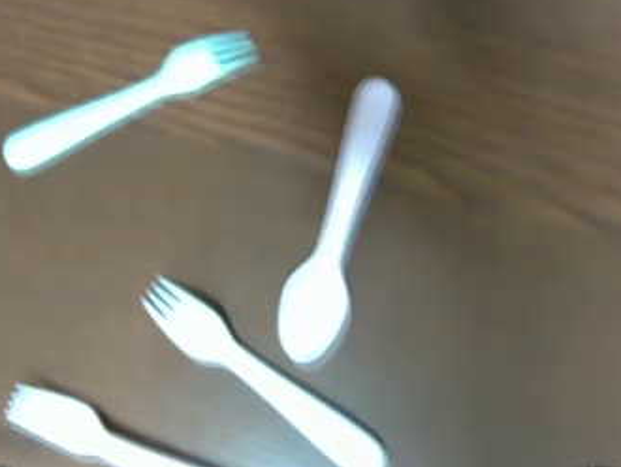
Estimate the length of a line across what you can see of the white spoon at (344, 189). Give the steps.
Actual span ≈ 16.7 cm
Opposite edges: (301, 364), (372, 77)
Span in the image = sqrt((372 - 301)^2 + (364 - 77)^2) = 296 px
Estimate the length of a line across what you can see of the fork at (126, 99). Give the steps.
Actual span ≈ 16.3 cm
Opposite edges: (5, 161), (249, 38)
Span in the image = sqrt((249 - 5)^2 + (161 - 38)^2) = 273 px
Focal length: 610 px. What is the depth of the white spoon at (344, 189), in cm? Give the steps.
Distance = focal length * actual span / span in the image = 610 * 16.7 / 296 = 34.4 cm
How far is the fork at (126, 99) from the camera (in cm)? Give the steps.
Distance = focal length * actual span / span in the image = 610 * 16.3 / 273 = 36.4 cm
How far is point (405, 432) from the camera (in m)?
0.333
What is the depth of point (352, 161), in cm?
34.4
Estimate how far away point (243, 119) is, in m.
0.353
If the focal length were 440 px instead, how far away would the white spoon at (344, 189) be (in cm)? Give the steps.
Distance = focal length * actual span / span in the image = 440 * 16.7 / 296 = 24.8 cm
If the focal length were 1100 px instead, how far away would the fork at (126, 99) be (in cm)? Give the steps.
Distance = focal length * actual span / span in the image = 1100 * 16.3 / 273 = 65.7 cm
